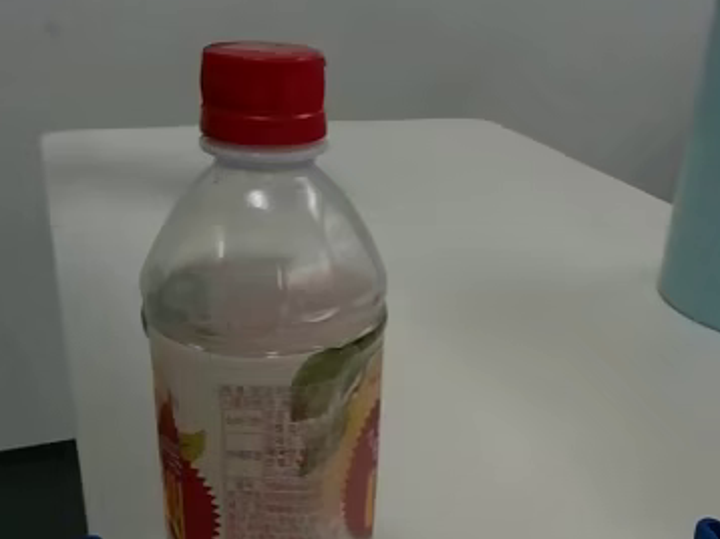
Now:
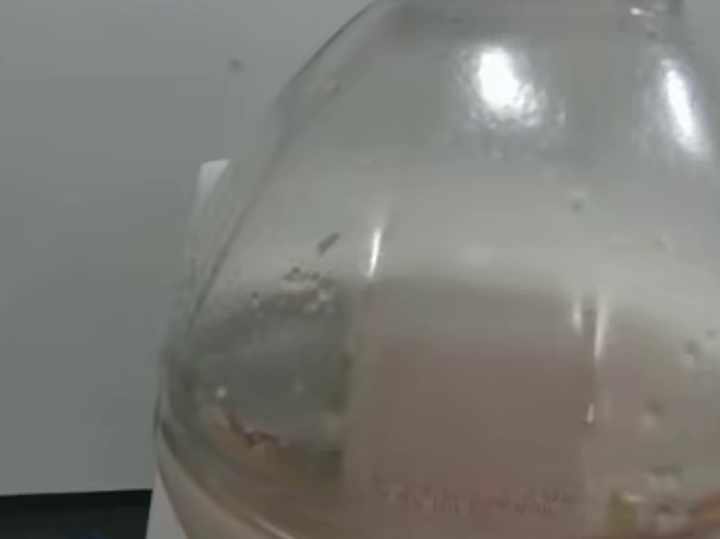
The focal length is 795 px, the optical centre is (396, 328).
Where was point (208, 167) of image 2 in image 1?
[49, 143]
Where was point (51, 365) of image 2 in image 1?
out of view
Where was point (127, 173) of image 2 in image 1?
out of view
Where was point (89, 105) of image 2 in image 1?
out of view
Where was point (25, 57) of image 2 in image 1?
out of view
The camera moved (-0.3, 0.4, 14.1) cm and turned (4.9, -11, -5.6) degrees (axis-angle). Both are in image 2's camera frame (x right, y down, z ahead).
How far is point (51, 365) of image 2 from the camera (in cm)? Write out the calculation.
Same point in image 1: out of view, so can't triangulate
Depth ~ 141.9 cm
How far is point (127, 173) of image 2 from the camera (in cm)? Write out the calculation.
Same point in image 1: out of view, so can't triangulate
Depth ~ 129.3 cm
